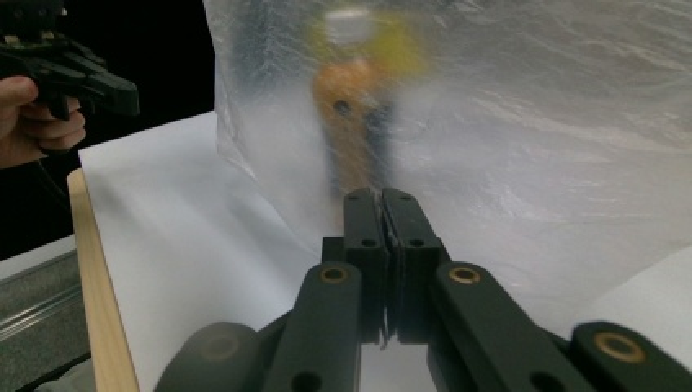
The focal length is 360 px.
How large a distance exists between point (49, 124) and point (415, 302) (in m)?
0.40

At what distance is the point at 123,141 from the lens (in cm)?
52.4

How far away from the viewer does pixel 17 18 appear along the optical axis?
0.923 feet

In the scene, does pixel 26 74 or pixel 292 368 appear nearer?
pixel 292 368

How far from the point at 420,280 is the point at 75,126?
40.0 centimetres

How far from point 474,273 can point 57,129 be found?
40.7 centimetres

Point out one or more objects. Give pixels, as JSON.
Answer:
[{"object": "bottle", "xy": [351, 123]}, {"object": "bag", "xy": [506, 123]}]

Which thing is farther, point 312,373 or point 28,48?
point 28,48

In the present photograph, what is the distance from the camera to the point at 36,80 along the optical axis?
283 mm

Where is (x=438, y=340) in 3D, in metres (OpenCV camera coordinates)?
(0.017, 0.027, 0.067)

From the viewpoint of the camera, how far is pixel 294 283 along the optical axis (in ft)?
0.89

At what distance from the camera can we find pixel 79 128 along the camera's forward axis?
0.35 m

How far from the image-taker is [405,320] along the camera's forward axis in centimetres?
7.5

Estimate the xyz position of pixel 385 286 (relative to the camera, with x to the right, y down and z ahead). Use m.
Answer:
(0.009, 0.021, 0.080)

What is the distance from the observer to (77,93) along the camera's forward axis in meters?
0.29

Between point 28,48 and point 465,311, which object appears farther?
point 28,48

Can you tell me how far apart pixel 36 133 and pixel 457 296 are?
1.365 ft

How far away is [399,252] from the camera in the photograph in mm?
79
